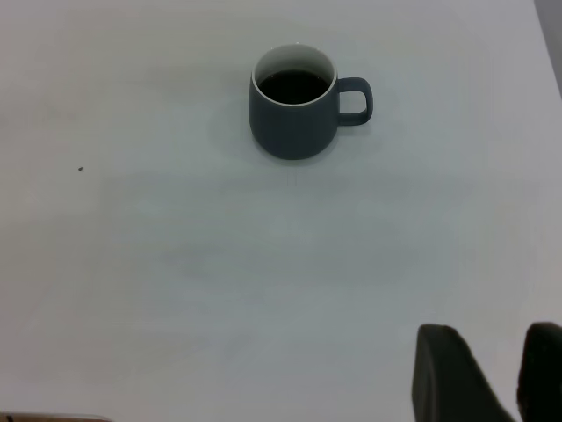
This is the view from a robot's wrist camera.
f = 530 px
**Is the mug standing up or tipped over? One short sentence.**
The mug is standing upright.

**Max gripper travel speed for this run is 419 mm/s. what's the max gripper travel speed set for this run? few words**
419 mm/s

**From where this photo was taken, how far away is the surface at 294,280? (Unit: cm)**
Around 49.5 centimeters

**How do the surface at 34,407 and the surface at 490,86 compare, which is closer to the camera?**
The surface at 34,407

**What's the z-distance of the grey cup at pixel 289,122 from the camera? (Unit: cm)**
Around 50.8 centimeters

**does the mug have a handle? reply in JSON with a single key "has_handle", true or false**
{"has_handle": true}

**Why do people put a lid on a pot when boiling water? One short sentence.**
A lid traps heat, so the water boils faster.

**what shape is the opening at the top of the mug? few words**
round

